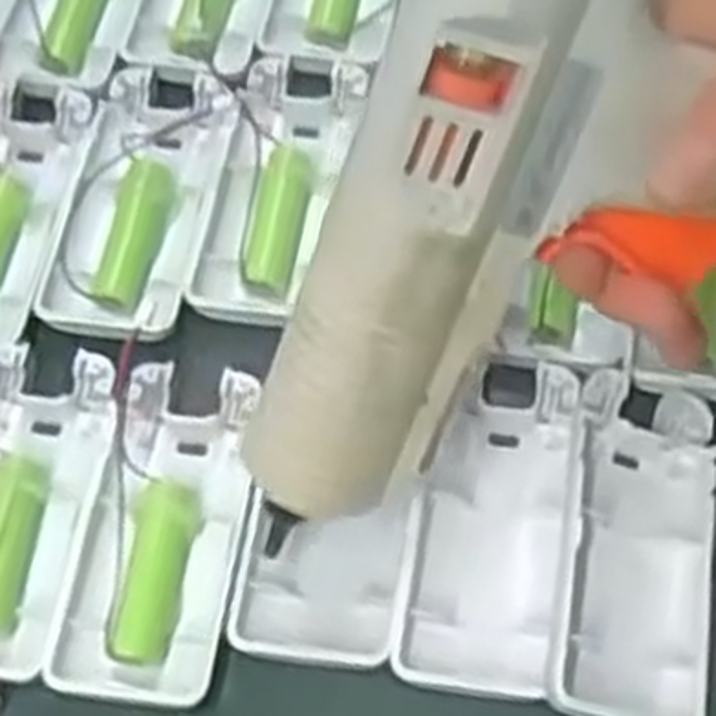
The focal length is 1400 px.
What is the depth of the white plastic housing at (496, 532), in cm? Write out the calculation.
Edges: (506, 368), (463, 694)
Real size ~ 9.3 cm
Size in pixels = sqrt((506 - 463)**2 + (694 - 368)**2) = 329 px
Distance from the camera = focal length * real size / size in pixels = 1400 * 9.3 / 329 = 39.6 cm
